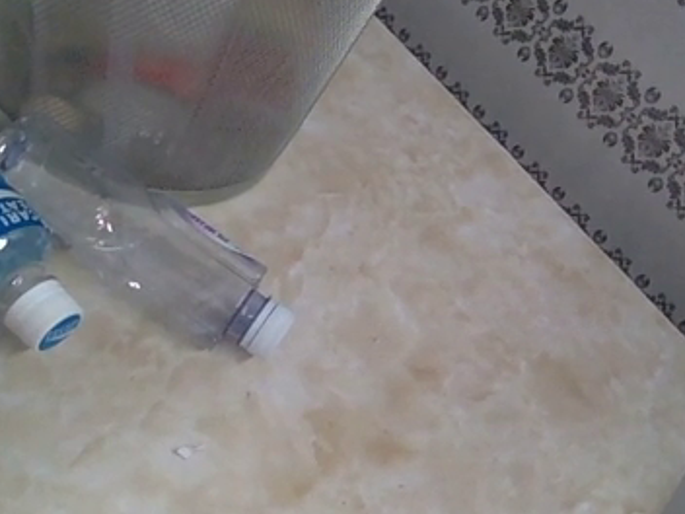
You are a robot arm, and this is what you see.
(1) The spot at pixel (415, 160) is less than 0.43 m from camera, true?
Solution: no
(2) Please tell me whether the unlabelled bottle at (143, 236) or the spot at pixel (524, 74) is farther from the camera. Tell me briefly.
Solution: Probably the spot at pixel (524, 74).
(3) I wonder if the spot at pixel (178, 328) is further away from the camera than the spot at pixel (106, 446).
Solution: yes
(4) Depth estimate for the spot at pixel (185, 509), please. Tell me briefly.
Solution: The camera is 0.368 m from the spot at pixel (185, 509).
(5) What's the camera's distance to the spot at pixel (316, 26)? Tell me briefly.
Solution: About 0.408 m.
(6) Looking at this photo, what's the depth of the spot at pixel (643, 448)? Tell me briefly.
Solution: 0.541 m from the camera.
